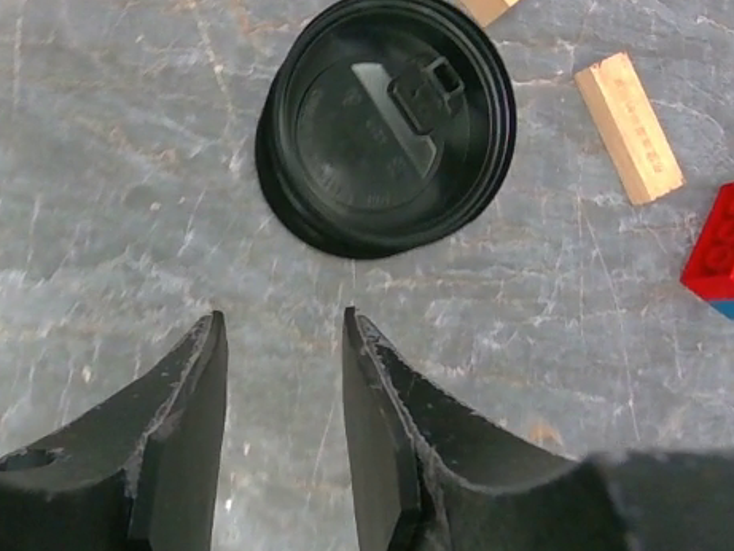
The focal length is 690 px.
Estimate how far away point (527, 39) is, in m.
0.350
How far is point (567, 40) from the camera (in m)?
0.357
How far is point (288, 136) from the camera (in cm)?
24.7
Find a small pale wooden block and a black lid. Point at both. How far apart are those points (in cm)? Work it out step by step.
Small pale wooden block: pixel (605, 82), depth ≈ 34.3 cm
Black lid: pixel (386, 129), depth ≈ 25.8 cm
Gap in the image plane ≈ 12.8 cm
Depth gap = 34.3 − 25.8 = 8.5 cm
Straight-line distance = √(gap in the image plane² + depth gap²) = √(12.8² + 8.5²) = 15.4 cm
